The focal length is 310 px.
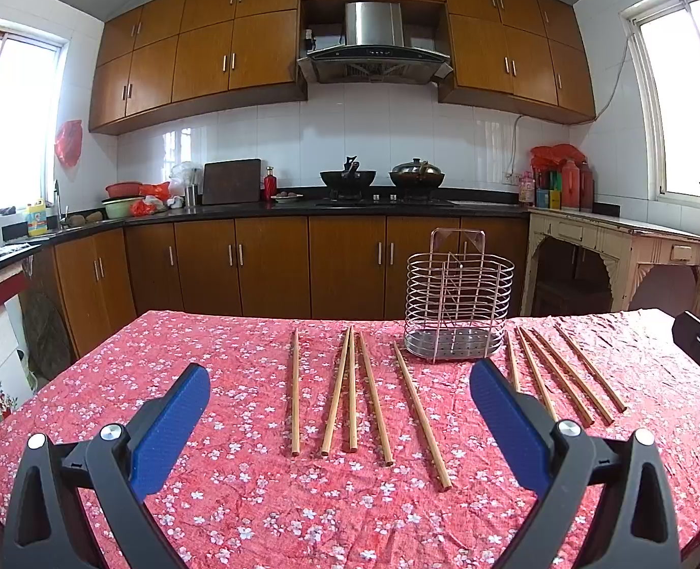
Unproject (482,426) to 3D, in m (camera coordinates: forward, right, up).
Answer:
(0.275, 0.135, -0.145)

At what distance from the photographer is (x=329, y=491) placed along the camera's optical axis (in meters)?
0.209

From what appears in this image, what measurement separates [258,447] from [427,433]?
0.158 m

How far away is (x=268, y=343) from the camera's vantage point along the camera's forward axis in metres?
0.453

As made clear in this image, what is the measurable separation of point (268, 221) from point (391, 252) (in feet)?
2.036

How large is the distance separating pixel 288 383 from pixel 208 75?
1.875 meters

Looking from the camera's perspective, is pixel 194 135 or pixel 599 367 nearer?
pixel 599 367

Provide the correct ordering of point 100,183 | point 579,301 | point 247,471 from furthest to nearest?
point 100,183, point 579,301, point 247,471

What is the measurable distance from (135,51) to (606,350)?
106.94 inches

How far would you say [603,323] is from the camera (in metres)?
0.482

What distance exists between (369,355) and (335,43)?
2134 mm

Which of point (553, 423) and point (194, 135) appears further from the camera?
point (194, 135)

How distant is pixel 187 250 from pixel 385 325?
1391mm

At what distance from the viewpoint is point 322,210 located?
1.464 meters

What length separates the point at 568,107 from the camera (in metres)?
1.430

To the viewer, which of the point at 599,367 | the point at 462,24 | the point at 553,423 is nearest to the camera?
the point at 553,423

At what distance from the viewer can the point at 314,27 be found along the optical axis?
1.618 metres

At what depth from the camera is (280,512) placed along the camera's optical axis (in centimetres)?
18.6

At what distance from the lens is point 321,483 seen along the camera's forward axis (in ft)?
0.714

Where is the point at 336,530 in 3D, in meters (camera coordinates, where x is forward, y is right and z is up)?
(0.173, -0.008, -0.175)

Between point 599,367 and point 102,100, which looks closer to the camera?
point 599,367

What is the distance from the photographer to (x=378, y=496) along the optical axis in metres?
0.205

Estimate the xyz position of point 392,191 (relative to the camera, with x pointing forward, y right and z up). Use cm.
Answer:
(178.4, 25.1, 54.6)
